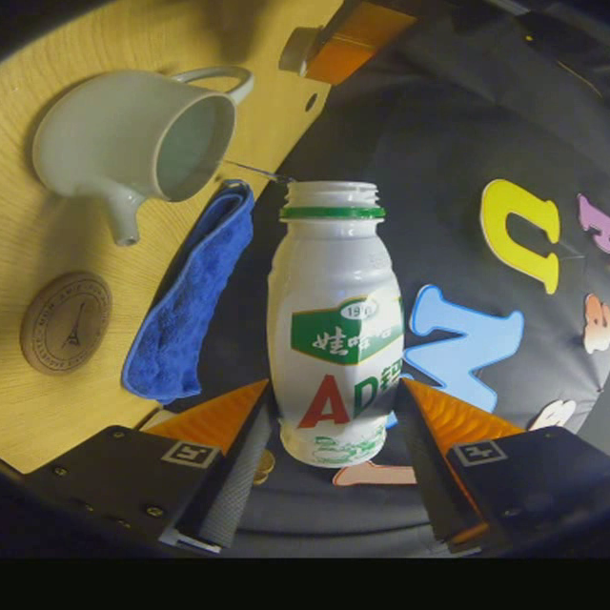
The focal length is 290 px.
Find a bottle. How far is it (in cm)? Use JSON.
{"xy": [334, 287], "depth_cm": 10.0}
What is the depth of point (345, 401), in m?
0.11
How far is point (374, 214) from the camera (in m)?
0.10
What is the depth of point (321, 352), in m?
0.10
